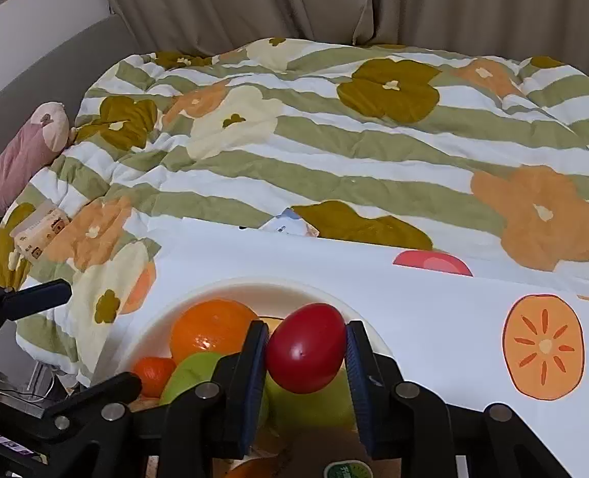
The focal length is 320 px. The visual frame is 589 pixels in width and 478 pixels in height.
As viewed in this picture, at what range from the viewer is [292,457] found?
0.359 ft

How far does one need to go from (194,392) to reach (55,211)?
77.9 cm

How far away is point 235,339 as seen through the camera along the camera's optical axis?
17.1 centimetres

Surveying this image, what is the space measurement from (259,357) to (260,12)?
1.208 meters

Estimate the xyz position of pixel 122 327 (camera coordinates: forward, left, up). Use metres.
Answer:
(0.241, 0.154, -0.077)

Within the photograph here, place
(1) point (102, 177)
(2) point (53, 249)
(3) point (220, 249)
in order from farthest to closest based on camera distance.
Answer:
1. (1) point (102, 177)
2. (2) point (53, 249)
3. (3) point (220, 249)

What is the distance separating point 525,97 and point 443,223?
58.7cm

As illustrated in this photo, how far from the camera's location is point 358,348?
96 millimetres

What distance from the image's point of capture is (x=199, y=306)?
18.5 cm

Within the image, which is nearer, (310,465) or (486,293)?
(310,465)

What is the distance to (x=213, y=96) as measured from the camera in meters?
0.805

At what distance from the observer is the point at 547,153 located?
467 millimetres

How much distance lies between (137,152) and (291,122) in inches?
17.06

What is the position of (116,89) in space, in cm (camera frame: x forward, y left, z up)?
(87.6, 62.0, 52.6)

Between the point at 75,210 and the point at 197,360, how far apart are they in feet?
2.472

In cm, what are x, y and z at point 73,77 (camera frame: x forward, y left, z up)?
(85.1, 83.4, 61.8)

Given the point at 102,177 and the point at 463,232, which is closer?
the point at 463,232

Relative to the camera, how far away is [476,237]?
42.4cm

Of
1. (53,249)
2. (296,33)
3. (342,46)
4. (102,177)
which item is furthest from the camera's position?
(296,33)

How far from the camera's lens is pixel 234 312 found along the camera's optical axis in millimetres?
183

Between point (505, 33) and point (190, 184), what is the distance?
3.678 feet

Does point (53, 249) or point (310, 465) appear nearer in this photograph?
point (310, 465)

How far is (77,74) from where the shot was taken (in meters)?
0.863
